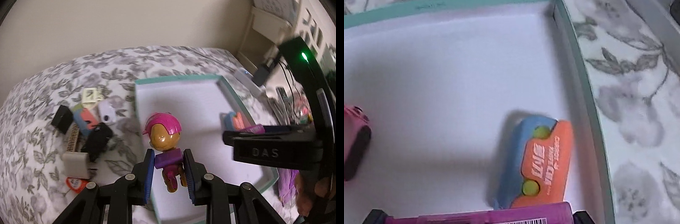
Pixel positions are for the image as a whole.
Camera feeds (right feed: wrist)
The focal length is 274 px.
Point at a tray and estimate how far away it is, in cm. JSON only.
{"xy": [582, 74], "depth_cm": 18.3}
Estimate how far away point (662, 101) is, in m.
0.20
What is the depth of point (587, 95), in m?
0.18
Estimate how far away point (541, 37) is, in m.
0.22
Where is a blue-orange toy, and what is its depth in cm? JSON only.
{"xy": [538, 166], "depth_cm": 16.5}
